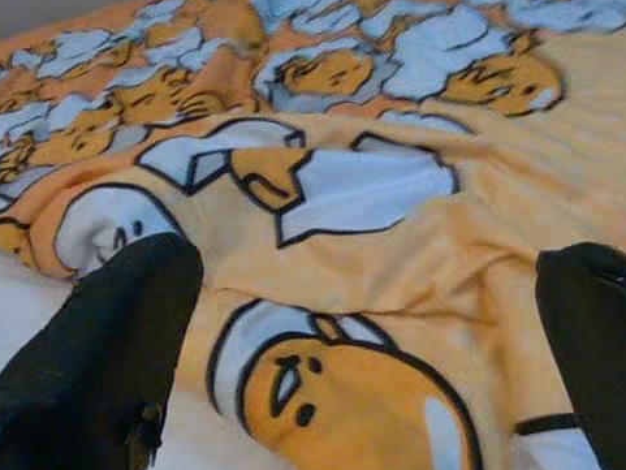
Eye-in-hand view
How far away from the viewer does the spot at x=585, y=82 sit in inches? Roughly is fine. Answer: about 19 inches
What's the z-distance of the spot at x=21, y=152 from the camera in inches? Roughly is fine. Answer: about 22 inches
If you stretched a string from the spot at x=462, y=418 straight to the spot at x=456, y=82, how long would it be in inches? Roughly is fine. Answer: about 15 inches
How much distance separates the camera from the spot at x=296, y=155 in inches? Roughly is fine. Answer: about 16 inches
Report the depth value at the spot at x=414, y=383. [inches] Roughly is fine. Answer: about 10 inches
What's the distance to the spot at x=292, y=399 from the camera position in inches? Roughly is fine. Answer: about 10 inches
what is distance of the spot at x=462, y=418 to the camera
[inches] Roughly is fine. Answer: about 9 inches
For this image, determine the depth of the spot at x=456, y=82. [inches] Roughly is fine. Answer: about 21 inches
